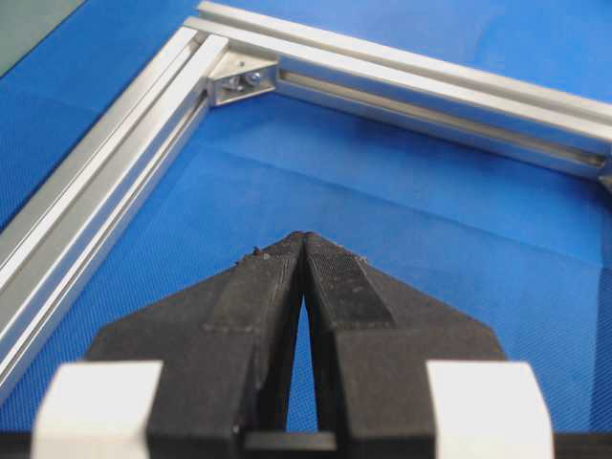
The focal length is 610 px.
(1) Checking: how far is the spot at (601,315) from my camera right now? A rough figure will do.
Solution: about 28 cm
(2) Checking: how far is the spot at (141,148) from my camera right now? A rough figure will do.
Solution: about 30 cm
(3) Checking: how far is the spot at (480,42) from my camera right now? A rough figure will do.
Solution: about 43 cm
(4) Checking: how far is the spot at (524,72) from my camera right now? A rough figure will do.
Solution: about 41 cm
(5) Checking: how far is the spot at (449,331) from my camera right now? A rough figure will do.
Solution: about 8 cm
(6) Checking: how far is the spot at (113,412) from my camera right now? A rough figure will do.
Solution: about 6 cm
